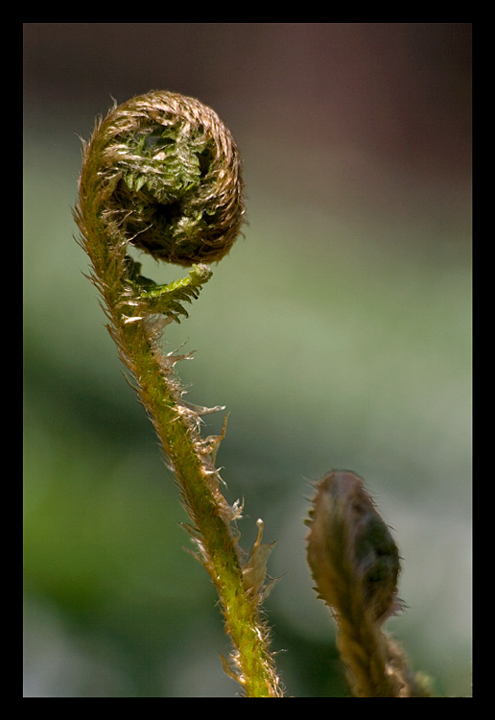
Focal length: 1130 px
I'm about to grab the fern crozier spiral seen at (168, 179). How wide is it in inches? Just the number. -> 1.2
